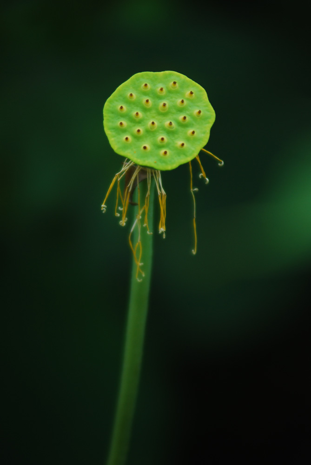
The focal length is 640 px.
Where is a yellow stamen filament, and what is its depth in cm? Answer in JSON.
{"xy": [194, 198], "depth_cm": 41.0}
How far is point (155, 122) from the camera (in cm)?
37.7
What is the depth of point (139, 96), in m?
0.379
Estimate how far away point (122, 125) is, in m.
0.374
